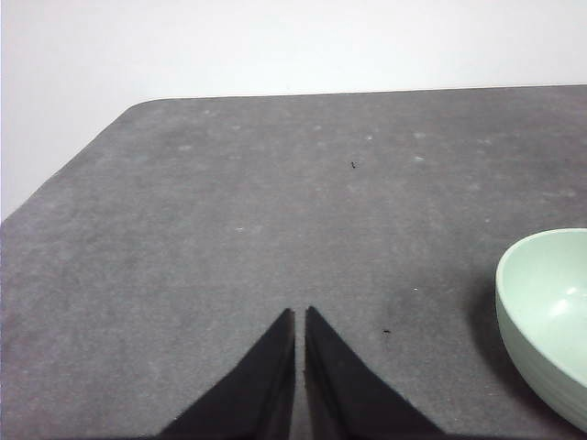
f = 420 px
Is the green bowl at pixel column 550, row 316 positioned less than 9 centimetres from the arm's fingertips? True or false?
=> False.
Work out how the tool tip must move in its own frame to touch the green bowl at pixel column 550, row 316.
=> Right: 15.9 centimetres, down: 8.0 centimetres and forward: 12.4 centimetres.
